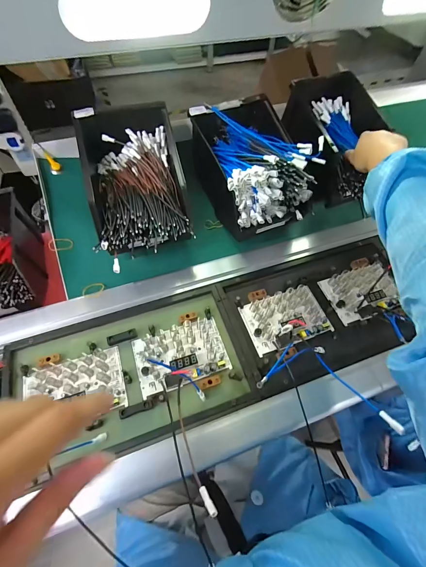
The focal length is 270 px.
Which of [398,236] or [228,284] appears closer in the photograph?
[398,236]

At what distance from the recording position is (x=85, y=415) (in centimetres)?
14.3

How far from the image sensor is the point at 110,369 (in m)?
0.406

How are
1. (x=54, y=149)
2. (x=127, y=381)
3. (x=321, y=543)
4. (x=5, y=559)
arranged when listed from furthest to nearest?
(x=54, y=149) → (x=127, y=381) → (x=321, y=543) → (x=5, y=559)

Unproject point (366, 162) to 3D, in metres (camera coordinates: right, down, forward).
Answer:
(0.240, -0.190, 0.423)

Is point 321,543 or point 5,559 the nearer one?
point 5,559

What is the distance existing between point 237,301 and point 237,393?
0.150m

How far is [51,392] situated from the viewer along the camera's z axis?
383mm

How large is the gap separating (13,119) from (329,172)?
679 millimetres

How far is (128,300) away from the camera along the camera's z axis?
1.562 feet

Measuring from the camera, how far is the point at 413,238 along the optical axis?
0.901ft

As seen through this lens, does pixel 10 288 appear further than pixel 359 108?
No

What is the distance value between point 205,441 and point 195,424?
0.085ft

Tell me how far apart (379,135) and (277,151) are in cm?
16.9

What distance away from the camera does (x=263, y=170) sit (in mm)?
403

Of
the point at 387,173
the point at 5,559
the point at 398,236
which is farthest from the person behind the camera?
the point at 387,173

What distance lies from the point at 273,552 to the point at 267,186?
1.464 feet

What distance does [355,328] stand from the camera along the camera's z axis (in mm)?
446

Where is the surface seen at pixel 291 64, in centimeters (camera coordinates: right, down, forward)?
(30.4, -85.0, 104.9)

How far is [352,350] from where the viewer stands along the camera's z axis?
1.384 ft

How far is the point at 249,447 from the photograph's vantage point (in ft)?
1.221

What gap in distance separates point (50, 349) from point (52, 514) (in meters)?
0.335

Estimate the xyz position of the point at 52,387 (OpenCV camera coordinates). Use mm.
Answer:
(-228, 149, 384)
